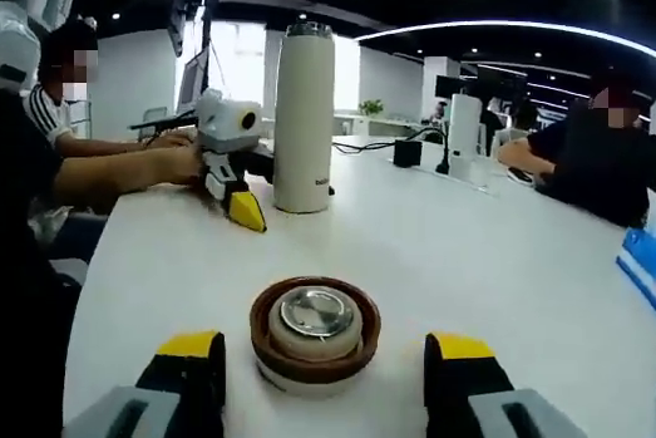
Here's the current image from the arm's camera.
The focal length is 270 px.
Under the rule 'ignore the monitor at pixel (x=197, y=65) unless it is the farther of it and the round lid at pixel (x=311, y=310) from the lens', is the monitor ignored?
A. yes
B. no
B
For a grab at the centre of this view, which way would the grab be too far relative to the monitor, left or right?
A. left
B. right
B
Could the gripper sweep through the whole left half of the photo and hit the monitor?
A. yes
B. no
A
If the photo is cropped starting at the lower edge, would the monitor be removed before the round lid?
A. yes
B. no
B
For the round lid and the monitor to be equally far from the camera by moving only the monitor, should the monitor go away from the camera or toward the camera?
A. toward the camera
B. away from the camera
A
